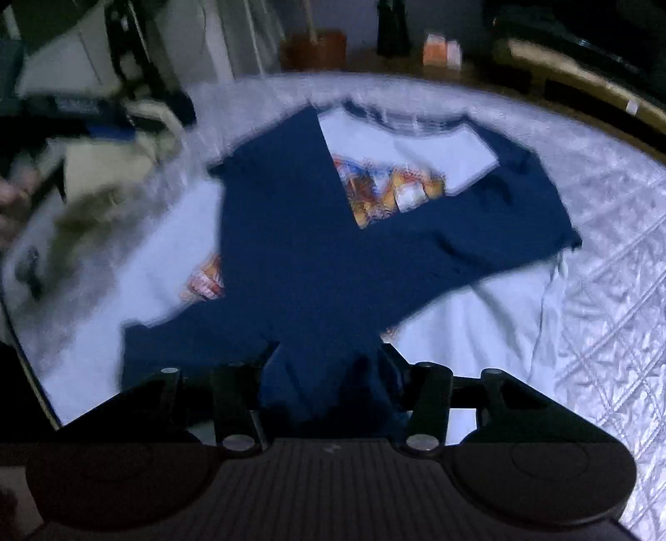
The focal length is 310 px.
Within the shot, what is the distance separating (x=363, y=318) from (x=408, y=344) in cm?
3.5

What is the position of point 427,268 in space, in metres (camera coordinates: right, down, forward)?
(0.073, -0.006, 0.228)

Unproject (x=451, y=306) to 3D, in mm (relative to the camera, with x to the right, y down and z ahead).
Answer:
(85, 21, 209)

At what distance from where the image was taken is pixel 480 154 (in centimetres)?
31.6

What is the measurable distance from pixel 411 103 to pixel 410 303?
1.183ft

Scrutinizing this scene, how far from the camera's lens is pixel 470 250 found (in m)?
0.23

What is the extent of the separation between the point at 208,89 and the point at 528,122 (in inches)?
24.63

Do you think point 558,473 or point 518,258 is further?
point 518,258

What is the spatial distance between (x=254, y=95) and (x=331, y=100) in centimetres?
17.7

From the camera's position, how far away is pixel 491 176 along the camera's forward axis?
0.28m

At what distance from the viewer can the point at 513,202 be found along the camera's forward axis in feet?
0.84

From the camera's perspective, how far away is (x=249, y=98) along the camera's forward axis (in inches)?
20.40

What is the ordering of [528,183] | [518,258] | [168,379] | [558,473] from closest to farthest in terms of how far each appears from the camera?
[558,473]
[168,379]
[518,258]
[528,183]

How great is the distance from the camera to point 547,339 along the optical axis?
18.4cm

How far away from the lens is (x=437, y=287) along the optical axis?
21.7 centimetres

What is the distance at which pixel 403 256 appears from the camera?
23.6cm

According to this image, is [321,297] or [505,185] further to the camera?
[505,185]

